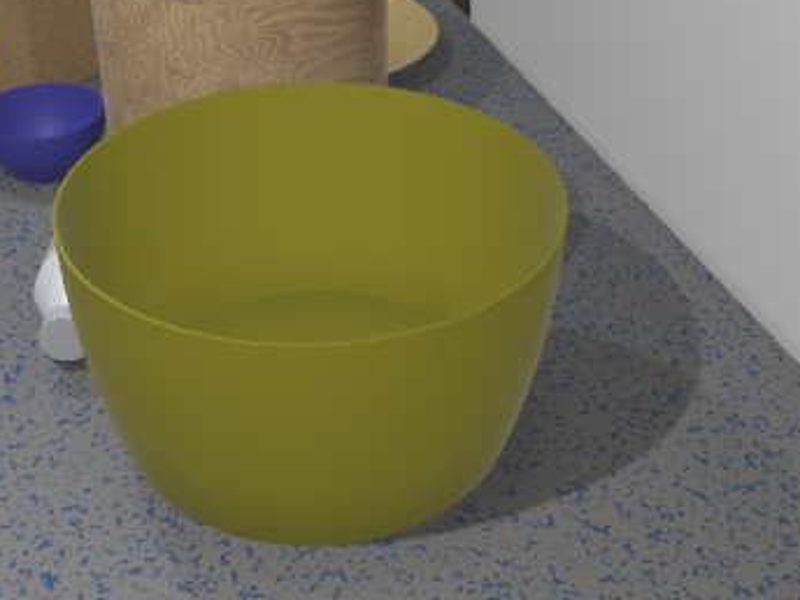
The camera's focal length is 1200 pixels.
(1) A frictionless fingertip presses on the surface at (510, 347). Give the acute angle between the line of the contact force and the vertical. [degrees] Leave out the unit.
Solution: 86
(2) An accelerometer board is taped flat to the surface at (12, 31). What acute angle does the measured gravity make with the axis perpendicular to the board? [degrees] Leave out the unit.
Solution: 90
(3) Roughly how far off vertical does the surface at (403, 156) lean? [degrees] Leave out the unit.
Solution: 5
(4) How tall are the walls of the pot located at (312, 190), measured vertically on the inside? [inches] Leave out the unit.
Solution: 5.4
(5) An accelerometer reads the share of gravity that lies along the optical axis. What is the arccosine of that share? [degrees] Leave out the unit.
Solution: 54
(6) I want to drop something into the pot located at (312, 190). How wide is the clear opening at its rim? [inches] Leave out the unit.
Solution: 9.9
